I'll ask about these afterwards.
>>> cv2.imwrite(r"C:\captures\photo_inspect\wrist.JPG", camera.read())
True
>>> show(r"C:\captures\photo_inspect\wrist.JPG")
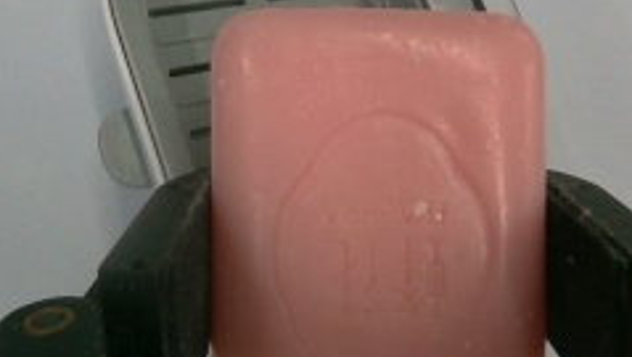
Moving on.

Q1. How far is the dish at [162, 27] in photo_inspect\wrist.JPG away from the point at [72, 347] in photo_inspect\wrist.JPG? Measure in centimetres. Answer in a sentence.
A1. The segment joining the dish at [162, 27] in photo_inspect\wrist.JPG and the point at [72, 347] in photo_inspect\wrist.JPG has a length of 10 cm.

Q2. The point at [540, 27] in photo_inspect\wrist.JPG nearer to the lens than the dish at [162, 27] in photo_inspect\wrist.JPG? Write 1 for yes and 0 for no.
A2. 0

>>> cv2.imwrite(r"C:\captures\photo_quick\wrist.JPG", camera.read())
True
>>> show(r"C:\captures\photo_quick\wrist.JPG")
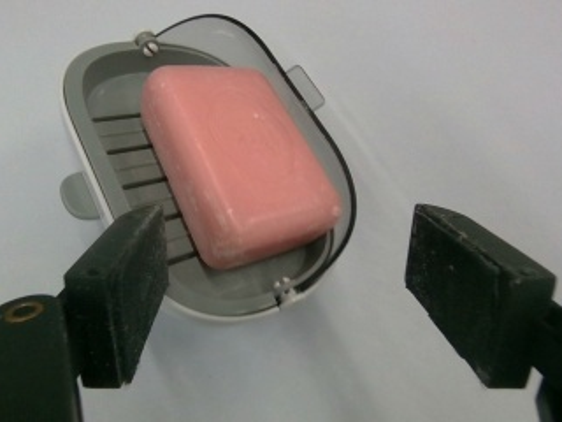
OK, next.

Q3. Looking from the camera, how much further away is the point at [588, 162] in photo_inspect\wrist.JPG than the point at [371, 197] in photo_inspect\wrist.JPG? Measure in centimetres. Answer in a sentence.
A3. Depth-wise, the point at [588, 162] in photo_inspect\wrist.JPG exceeds the point at [371, 197] in photo_inspect\wrist.JPG by 11 cm.

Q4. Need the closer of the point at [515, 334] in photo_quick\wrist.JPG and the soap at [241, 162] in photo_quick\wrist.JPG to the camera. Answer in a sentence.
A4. For the point at [515, 334] in photo_quick\wrist.JPG versus the soap at [241, 162] in photo_quick\wrist.JPG, closer to the camera is the point at [515, 334] in photo_quick\wrist.JPG.

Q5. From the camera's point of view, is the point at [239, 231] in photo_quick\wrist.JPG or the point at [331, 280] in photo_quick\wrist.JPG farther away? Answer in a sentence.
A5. Depth comparison of the point at [331, 280] in photo_quick\wrist.JPG and the point at [239, 231] in photo_quick\wrist.JPG: the farther is the point at [331, 280] in photo_quick\wrist.JPG.

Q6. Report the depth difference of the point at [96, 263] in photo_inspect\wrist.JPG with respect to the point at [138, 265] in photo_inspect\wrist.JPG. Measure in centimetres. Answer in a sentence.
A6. The depth offset of the point at [96, 263] in photo_inspect\wrist.JPG relative to the point at [138, 265] in photo_inspect\wrist.JPG is 10 cm.

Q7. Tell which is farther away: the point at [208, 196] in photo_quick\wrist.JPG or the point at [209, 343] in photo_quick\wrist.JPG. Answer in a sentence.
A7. From the camera's viewpoint, the farther of the point at [208, 196] in photo_quick\wrist.JPG and the point at [209, 343] in photo_quick\wrist.JPG is the point at [209, 343] in photo_quick\wrist.JPG.

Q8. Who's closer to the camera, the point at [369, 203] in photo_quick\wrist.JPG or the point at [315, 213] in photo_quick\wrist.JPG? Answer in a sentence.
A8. Of the two, the point at [369, 203] in photo_quick\wrist.JPG and the point at [315, 213] in photo_quick\wrist.JPG, the one nearest the camera is the point at [315, 213] in photo_quick\wrist.JPG.

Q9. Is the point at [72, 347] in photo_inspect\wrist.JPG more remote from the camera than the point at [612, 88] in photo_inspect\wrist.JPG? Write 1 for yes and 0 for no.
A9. 0

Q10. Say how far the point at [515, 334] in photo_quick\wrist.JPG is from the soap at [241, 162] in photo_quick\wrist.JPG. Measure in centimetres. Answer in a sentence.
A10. The distance from the point at [515, 334] in photo_quick\wrist.JPG to the soap at [241, 162] in photo_quick\wrist.JPG is 9 cm.

